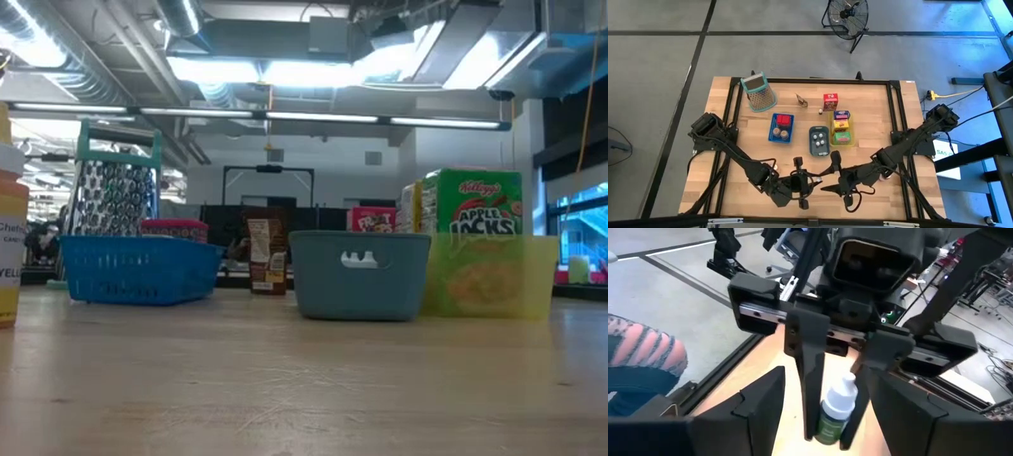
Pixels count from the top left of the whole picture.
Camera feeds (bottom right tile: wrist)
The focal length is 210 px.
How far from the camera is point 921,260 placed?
11.7cm

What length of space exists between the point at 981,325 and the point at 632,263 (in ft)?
18.15

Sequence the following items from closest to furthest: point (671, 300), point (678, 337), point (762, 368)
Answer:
point (762, 368), point (678, 337), point (671, 300)

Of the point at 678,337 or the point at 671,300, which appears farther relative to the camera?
the point at 671,300

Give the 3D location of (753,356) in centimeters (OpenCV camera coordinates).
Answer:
(-12.1, 3.3, 44.4)

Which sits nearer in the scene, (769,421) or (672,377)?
(769,421)

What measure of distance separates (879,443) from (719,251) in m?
0.63

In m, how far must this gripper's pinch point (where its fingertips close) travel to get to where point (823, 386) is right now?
0.35

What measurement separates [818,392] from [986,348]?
14.979 feet

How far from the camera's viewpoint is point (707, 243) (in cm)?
261.6

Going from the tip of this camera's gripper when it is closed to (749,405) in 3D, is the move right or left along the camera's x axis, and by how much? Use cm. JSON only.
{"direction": "left", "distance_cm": 2.9}

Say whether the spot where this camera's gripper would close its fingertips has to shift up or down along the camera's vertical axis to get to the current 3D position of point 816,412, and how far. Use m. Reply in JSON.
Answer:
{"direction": "down", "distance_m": 0.023}

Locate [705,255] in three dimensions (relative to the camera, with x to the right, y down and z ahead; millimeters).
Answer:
(-1210, -999, 2376)

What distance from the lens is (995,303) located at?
4.69 meters

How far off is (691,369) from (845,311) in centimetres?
136.9

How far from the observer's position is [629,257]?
71.77 inches

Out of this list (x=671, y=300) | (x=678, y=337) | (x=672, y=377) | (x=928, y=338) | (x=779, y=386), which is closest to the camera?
(x=779, y=386)

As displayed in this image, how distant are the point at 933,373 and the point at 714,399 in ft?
1.05

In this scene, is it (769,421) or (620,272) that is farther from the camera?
(620,272)

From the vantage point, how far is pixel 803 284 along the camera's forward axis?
1.851 feet

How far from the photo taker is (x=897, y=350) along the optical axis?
137 millimetres

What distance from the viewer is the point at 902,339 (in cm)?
13.6

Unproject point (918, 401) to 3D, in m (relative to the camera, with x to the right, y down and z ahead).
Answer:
(0.037, 0.020, 0.069)

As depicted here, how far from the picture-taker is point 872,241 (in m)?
0.11

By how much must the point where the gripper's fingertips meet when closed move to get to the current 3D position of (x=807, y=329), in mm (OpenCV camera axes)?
(-12, -26, 28)

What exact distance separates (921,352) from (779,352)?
359 millimetres

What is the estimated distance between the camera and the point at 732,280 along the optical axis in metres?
0.14
